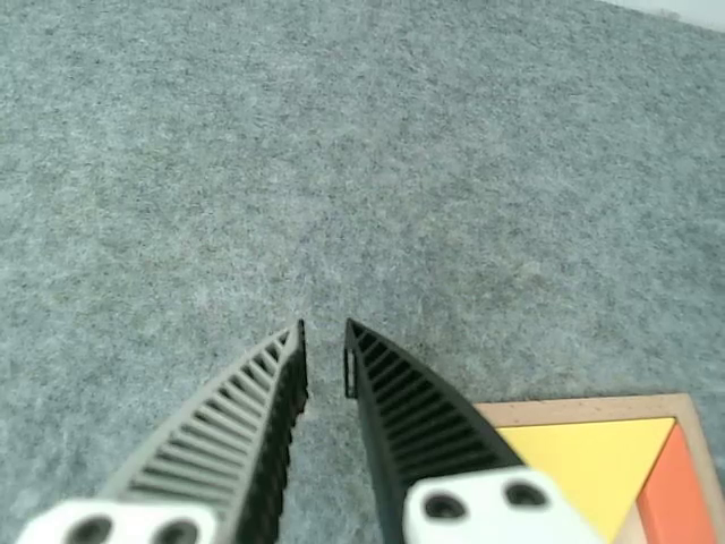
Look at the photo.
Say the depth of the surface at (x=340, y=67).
28.5 cm

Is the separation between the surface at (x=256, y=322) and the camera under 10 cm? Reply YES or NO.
NO

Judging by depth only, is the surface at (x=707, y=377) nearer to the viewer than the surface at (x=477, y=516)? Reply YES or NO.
NO

